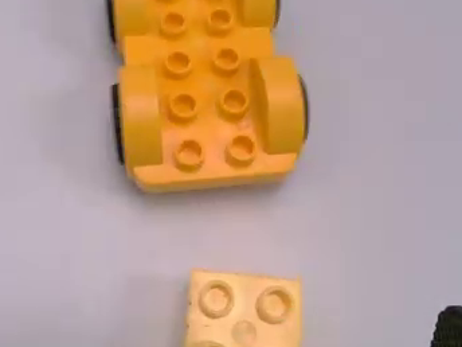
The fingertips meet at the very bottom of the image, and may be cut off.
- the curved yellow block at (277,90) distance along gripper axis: 78 mm
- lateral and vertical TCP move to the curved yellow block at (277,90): right 29 mm and up 19 mm
